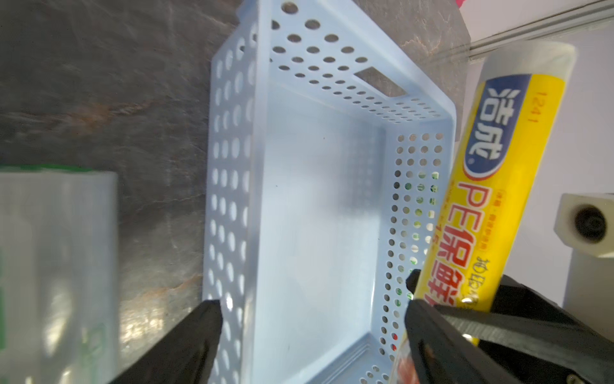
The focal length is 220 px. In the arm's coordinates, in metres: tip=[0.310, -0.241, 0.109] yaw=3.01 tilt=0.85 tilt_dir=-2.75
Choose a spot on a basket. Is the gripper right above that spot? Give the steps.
Basket: at (333, 123)
Where the gripper would land: (223, 254)
Offset right in the picture: about 0.112 m
Offset up in the picture: about 0.103 m
Picture right, in the arm's axes = (cos(yaw), sin(yaw)) = (cos(3.01), sin(3.01)) = (-0.991, 0.131)
Picture up, in the arm's axes = (-sin(yaw), cos(yaw)) = (-0.131, -0.991)
Move = offset right * picture right + offset up * picture up = 0.112 * (-0.991, 0.131) + 0.103 * (-0.131, -0.991) = (-0.124, -0.087) m
Target = tip + move = (0.310, -0.241) + (-0.124, -0.087) = (0.186, -0.328) m
Distance to move = sqrt((-0.124)^2 + (-0.087)^2) = 0.151 m
Lined up (within 0.02 m)? 0.151 >= 0.02, so no
